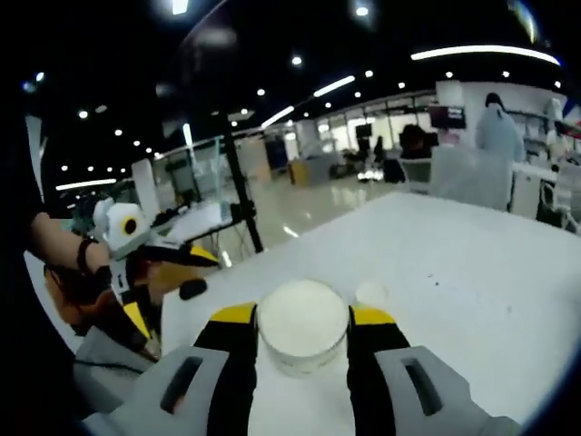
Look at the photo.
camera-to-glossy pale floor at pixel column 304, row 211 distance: 146.2 in
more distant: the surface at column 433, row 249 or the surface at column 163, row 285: the surface at column 163, row 285
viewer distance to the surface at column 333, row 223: 29.9 in
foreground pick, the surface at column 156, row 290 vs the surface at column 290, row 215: the surface at column 156, row 290
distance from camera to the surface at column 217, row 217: 24.1 in
